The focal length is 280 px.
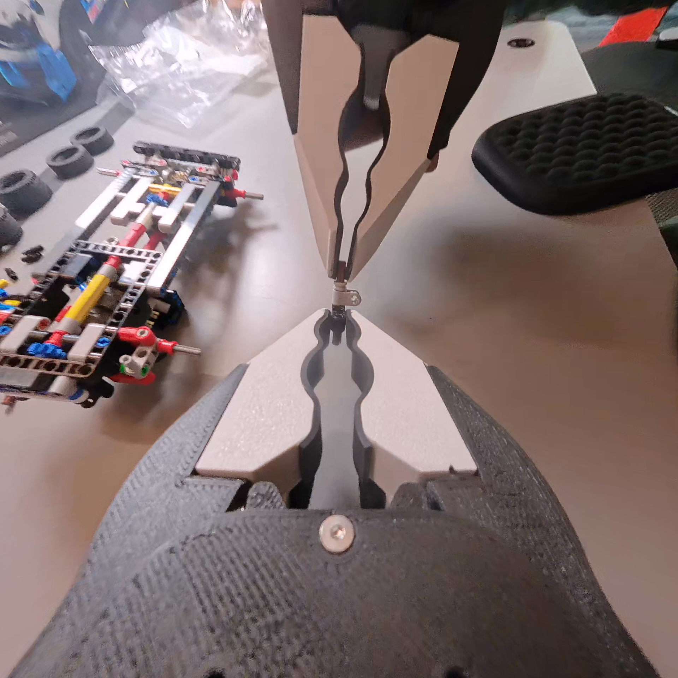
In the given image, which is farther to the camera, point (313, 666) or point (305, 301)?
point (305, 301)

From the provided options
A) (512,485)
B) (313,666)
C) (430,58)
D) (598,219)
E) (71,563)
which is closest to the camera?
(313,666)

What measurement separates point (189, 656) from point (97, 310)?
7.44 inches

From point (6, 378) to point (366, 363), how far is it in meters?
0.161

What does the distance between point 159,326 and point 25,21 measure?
17.72 inches

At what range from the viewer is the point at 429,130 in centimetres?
12.1

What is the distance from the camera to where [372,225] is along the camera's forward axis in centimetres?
13.3

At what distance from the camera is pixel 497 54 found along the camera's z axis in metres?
0.378

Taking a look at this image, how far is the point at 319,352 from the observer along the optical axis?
0.339ft

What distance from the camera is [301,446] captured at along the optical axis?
0.069 metres

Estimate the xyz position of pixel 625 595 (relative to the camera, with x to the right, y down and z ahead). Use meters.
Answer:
(0.121, 0.108, 0.120)

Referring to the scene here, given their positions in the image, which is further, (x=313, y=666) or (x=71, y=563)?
(x=71, y=563)

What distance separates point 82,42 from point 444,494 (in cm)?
63.6

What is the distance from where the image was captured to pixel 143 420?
17.7cm

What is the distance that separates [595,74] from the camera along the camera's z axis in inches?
33.38

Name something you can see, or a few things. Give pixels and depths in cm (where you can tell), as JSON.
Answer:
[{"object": "black padded armrest", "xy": [580, 150], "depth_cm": 23.7}, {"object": "clear plastic bag", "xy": [183, 66]}, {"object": "light grey connector", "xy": [345, 296], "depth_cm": 14.6}, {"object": "part-built car chassis", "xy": [110, 275], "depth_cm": 17.1}]

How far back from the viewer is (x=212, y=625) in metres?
0.040

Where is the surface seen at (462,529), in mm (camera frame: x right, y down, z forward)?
(22, 34, 51)
